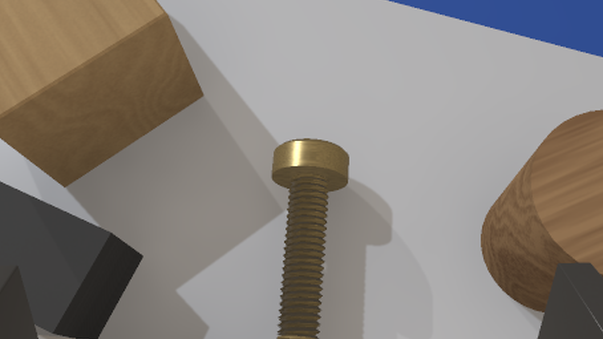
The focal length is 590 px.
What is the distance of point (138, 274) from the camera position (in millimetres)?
178

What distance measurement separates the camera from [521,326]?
166 millimetres

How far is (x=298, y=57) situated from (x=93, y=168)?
0.253 ft

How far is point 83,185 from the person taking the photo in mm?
190

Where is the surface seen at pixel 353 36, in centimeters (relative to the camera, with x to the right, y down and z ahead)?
(1.8, -4.6, 20.4)

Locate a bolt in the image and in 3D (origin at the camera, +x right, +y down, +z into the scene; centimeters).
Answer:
(306, 229), at (0.1, 1.7, 16.3)

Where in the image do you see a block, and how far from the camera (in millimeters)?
(44,249), 154 millimeters

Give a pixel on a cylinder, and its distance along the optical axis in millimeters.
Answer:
(602, 208), 126 millimeters

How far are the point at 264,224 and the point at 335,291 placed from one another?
0.098 feet

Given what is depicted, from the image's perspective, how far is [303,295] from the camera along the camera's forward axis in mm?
157

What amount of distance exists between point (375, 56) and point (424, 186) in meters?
0.049

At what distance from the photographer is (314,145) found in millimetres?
165

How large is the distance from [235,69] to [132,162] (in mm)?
47

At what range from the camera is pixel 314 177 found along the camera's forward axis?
0.169 metres

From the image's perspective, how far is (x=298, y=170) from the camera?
16.7 centimetres

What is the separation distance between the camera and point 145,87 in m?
0.175

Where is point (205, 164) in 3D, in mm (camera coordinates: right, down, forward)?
(-31, -2, 190)
